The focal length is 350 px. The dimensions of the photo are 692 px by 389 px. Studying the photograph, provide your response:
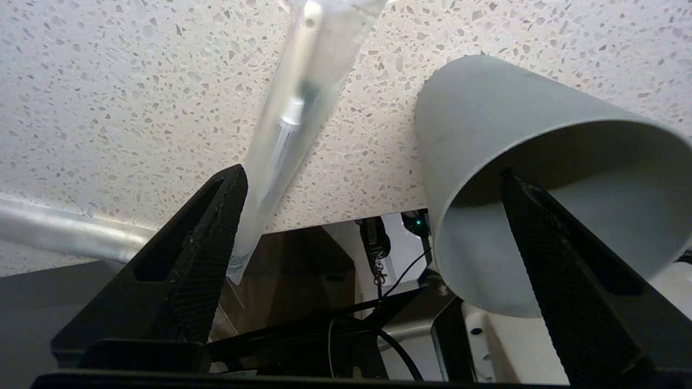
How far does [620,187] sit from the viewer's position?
124 millimetres

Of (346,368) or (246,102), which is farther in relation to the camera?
(346,368)

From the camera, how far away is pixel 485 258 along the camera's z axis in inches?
5.92

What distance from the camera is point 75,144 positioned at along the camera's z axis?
21.9 cm

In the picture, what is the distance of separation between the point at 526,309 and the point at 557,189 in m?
0.059

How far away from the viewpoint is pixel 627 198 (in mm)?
121

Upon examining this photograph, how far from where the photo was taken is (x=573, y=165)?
0.146 metres

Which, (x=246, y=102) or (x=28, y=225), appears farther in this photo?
(x=28, y=225)

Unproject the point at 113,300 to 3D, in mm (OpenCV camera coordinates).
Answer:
(-48, 21, 72)

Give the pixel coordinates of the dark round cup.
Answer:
(535, 178)

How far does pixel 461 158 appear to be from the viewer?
0.349 ft

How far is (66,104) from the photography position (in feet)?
0.674

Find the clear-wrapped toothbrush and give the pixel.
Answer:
(286,129)

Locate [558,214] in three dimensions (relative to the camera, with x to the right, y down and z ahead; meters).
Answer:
(0.062, 0.005, 0.100)

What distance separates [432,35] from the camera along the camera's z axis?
17.8cm

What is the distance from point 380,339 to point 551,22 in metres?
0.273

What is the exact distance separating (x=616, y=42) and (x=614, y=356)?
6.85 inches

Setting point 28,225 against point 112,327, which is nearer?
point 112,327

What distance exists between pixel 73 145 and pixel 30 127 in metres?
0.025
